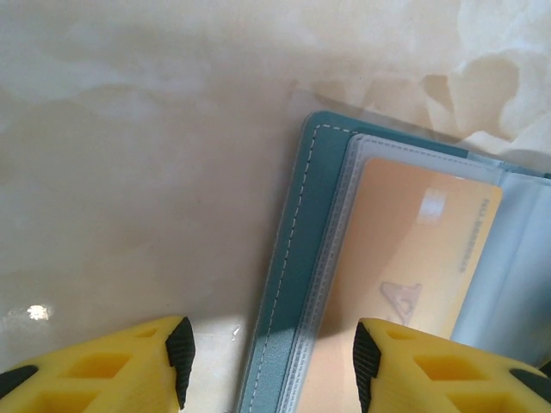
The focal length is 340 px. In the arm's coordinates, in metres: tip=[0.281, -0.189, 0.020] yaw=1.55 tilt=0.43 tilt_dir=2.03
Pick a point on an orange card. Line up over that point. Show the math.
Orange card: at (413, 249)
Going straight down, the gripper lands at: (270, 329)
Error right in the picture: about 0.044 m
Error up in the picture: about 0.021 m
Picture right, in the arm's axes = (cos(yaw), sin(yaw)) = (cos(1.55), sin(1.55)) = (0.021, 1.000)
Picture up, in the arm's axes = (-sin(yaw), cos(yaw)) = (-1.000, 0.021)
Move = error right * picture right + error up * picture up = 0.044 * (0.021, 1.000) + 0.021 * (-1.000, 0.021) = (-0.020, 0.044) m
Goal = tip + move = (0.281, -0.189) + (-0.020, 0.044) = (0.261, -0.145) m
Distance to move = sqrt((-0.020)^2 + 0.044^2) = 0.048 m
Lined up already (within 0.02 m)? 0.048 >= 0.02, so no
